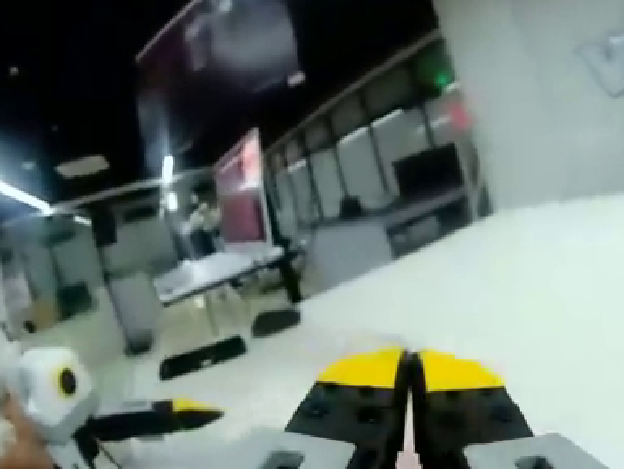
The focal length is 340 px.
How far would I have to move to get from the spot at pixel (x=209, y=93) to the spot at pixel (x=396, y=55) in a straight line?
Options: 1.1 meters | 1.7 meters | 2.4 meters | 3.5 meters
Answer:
3.5 meters
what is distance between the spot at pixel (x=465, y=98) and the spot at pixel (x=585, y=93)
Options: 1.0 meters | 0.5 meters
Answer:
1.0 meters
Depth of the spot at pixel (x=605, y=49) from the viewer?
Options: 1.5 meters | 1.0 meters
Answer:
1.5 meters
